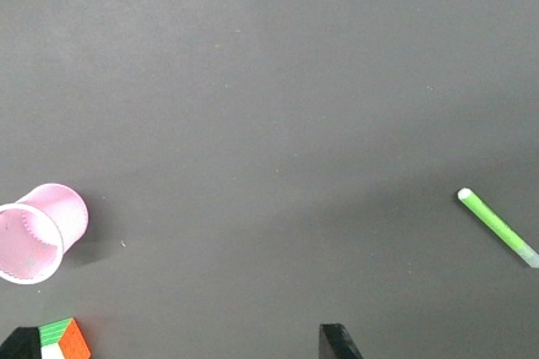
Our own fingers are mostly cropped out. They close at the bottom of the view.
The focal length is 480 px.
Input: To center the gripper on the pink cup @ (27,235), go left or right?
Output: left
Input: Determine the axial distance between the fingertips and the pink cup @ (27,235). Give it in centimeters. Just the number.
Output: 38.6
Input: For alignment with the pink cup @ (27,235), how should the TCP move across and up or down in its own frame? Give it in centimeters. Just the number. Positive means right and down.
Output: [-20.6, 4.1]
